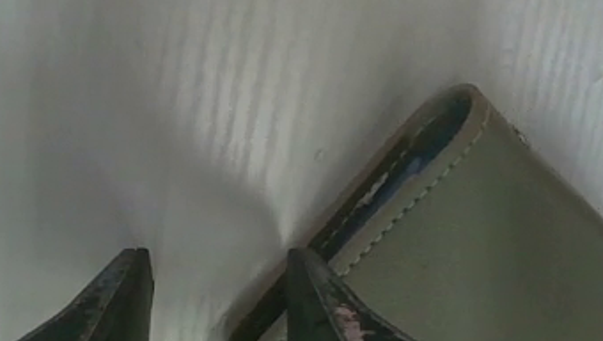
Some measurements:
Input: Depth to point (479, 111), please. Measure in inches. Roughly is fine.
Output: 6in
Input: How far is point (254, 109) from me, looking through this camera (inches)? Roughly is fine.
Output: 6in
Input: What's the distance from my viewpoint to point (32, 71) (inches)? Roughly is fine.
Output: 5in
